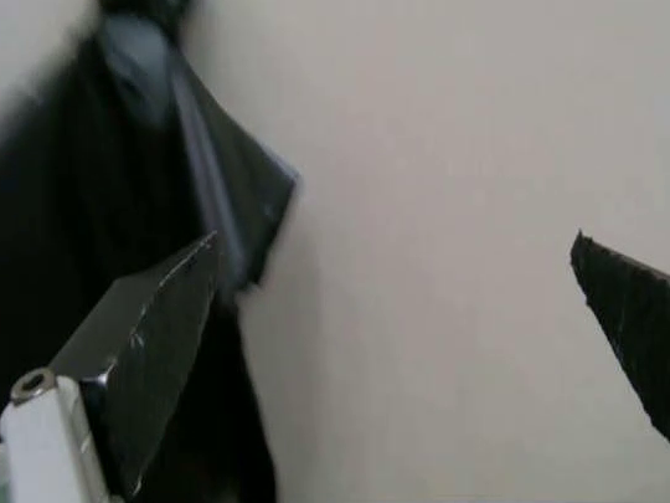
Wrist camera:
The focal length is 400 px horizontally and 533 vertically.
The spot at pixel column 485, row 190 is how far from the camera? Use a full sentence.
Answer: From the lens, the spot at pixel column 485, row 190 is about 0.306 m away.
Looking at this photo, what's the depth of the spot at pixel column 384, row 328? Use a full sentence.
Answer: The spot at pixel column 384, row 328 lies at roughly 0.340 m from the camera.
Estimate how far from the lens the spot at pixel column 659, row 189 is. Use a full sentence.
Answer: As far as I can tell, the spot at pixel column 659, row 189 is 0.286 m from the camera.
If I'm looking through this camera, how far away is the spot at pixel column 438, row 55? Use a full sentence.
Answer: In this image, the depth of the spot at pixel column 438, row 55 is roughly 0.293 m.
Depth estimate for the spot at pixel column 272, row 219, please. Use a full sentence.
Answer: The spot at pixel column 272, row 219 sits 0.273 m from the camera.
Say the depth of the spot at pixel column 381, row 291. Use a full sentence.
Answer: From the viewpoint of this photo, the spot at pixel column 381, row 291 is 0.334 m away.
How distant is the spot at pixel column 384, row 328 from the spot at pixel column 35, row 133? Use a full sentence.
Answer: The direct distance between the spot at pixel column 35, row 133 and the spot at pixel column 384, row 328 works out to 0.279 m.
